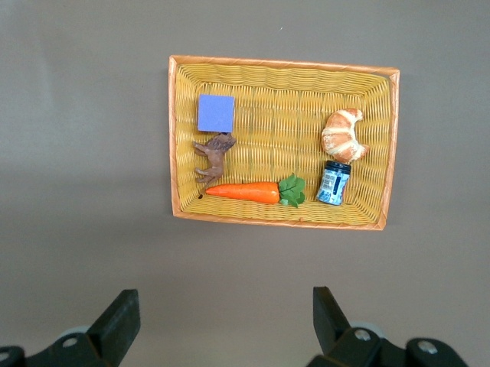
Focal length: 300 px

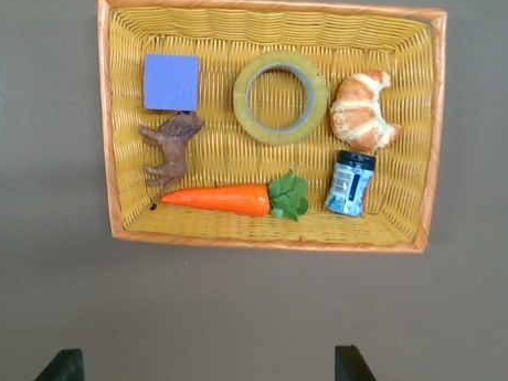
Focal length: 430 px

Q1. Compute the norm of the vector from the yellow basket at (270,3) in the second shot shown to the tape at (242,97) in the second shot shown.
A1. Somewhere around 4.2 inches.

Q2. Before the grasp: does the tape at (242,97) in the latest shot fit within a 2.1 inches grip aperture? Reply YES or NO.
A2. NO.

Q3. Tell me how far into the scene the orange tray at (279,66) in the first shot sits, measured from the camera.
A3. Estimated at 19.4 inches.

